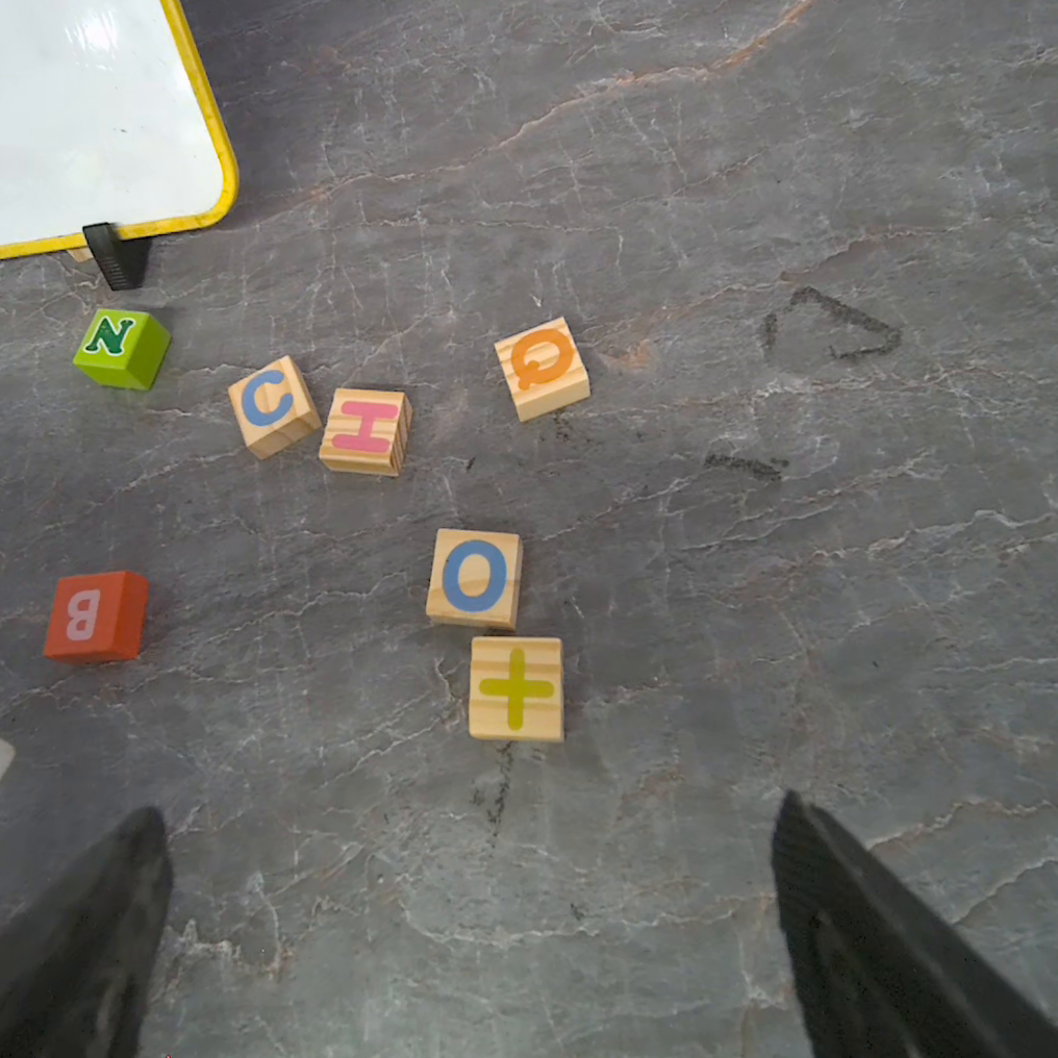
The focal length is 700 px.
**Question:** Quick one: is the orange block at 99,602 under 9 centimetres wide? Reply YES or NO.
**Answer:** YES.

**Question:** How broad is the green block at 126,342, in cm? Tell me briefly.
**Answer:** About 3.5 centimetres across.

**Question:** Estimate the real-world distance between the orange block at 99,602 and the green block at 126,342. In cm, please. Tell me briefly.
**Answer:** Around 11.1 centimetres, point to point.

